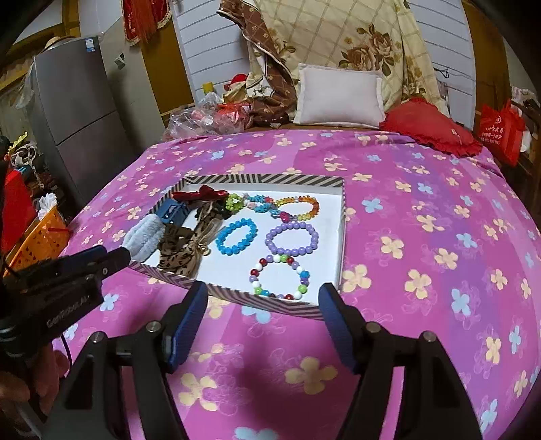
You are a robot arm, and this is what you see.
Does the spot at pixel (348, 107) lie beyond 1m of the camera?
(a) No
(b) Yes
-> (a) No
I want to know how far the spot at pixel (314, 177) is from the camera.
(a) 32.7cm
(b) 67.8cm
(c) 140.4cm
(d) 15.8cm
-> (a) 32.7cm
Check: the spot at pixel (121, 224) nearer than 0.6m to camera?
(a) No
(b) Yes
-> (b) Yes
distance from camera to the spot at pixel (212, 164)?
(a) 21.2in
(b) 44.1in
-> (a) 21.2in
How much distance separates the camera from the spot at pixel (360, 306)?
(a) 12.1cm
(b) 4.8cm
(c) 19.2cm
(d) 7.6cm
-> (c) 19.2cm
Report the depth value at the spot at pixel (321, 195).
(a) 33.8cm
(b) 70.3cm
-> (a) 33.8cm
